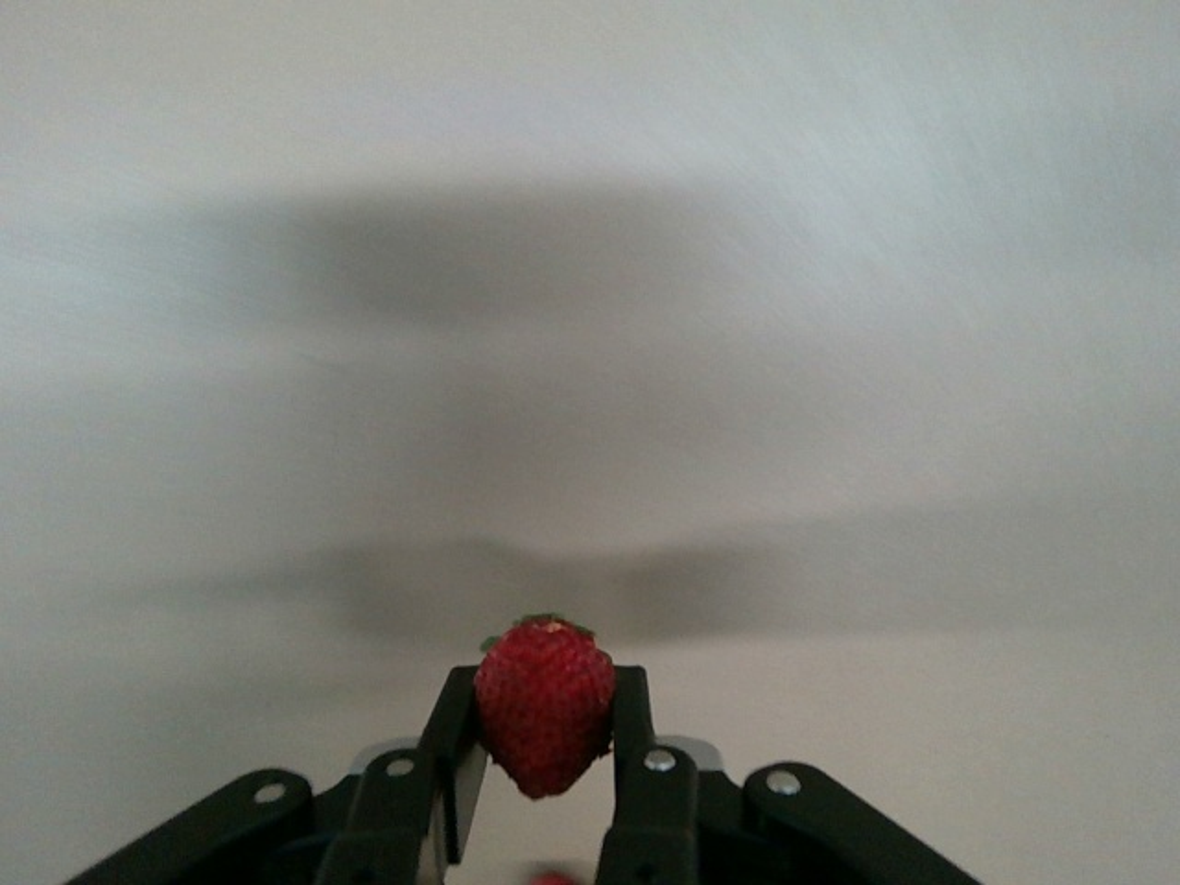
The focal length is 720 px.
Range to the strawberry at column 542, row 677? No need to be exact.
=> About 5 in.
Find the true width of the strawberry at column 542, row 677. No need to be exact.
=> Probably around 1 in.
